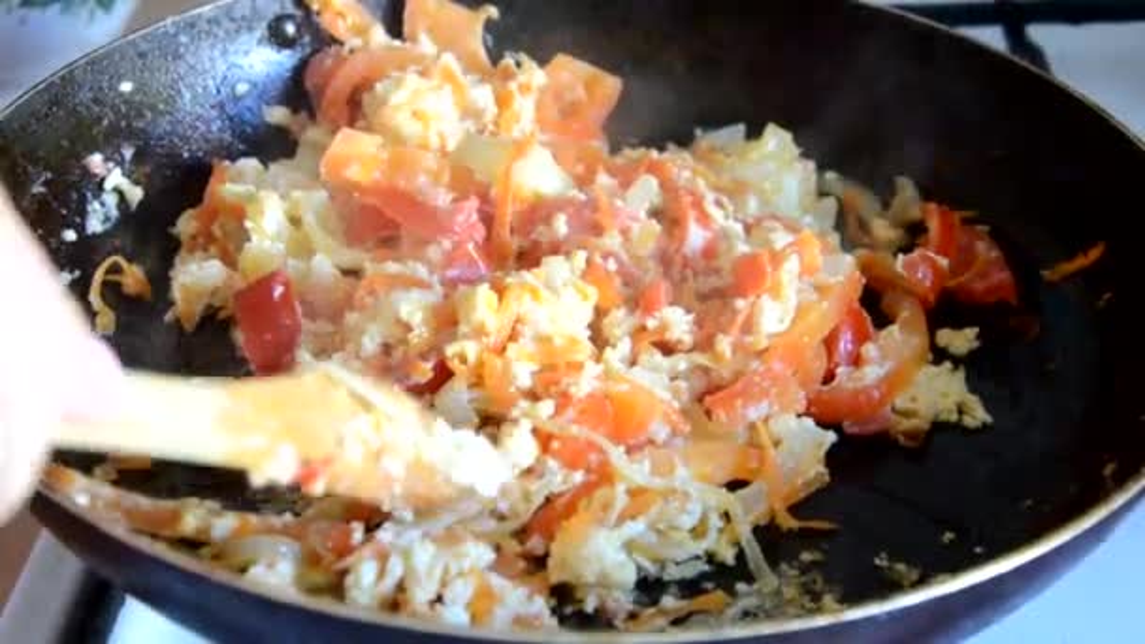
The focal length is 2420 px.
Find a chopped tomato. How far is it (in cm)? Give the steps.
Pixel: (887, 364)
Opposite edges: (829, 422), (925, 313)
Size in pixels = √((925 - 829)² + (422 - 313)²) = 145 px
Real size ≈ 4.2 cm
Distance from the camera = focal length × real size / size in pixels = 2420 × 4.2 / 145 = 70.1 cm
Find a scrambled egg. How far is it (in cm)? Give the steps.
Pixel: (938, 402)
Opposite edges: (893, 405), (978, 398)
Size in pixels = √((978 - 893)² + (405 - 398)²) = 85 px
Real size ≈ 2.4 cm
Distance from the camera = focal length × real size / size in pixels = 2420 × 2.4 / 85 = 68.3 cm
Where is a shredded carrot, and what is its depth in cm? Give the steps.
Pixel: (507, 206)
Opposite edges: (498, 264), (516, 142)
Size in pixels = √((516 - 498)² + (264 - 142)²) = 123 px
Real size ≈ 3.6 cm
Distance from the camera = focal length × real size / size in pixels = 2420 × 3.6 / 123 = 70.8 cm
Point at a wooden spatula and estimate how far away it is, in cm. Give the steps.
Pixel: (300, 435)
Opposite edges: (63, 424), (503, 462)
Size in pixels = √((503 - 63)² + (462 - 424)²) = 442 px
Real size ≈ 10.5 cm
Distance from the camera = focal length × real size / size in pixels = 2420 × 10.5 / 442 = 57.5 cm
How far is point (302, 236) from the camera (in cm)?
72.0
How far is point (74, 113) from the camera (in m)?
0.733
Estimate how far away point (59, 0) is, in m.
0.849
